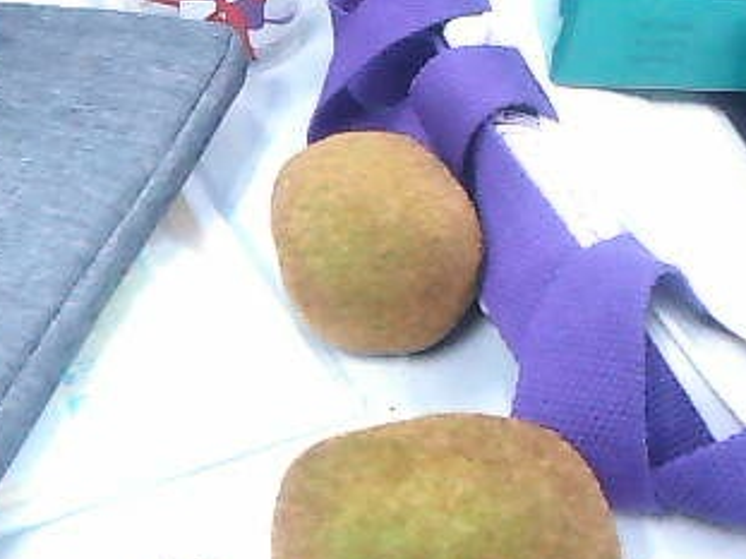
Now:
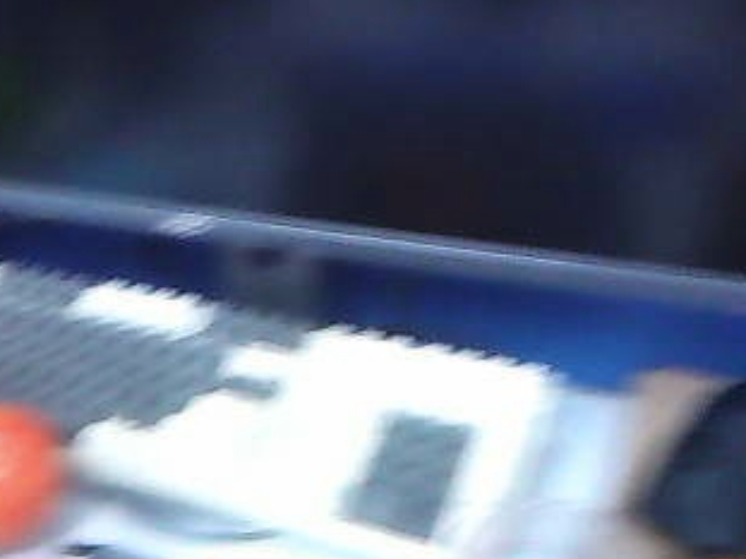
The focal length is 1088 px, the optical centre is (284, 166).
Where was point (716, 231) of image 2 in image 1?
out of view
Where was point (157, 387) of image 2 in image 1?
out of view
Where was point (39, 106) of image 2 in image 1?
out of view
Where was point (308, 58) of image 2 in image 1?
out of view
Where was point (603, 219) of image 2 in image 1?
out of view
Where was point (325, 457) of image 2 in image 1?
out of view
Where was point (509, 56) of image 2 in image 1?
out of view
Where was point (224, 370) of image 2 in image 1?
out of view
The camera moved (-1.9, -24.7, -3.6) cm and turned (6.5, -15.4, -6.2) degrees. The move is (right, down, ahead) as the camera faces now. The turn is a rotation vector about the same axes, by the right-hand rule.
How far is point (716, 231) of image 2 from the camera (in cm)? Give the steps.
In image 1: out of view, so can't triangulate
Depth ~ 46.3 cm
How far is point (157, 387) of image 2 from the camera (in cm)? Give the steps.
In image 1: out of view, so can't triangulate
Depth ~ 67.1 cm
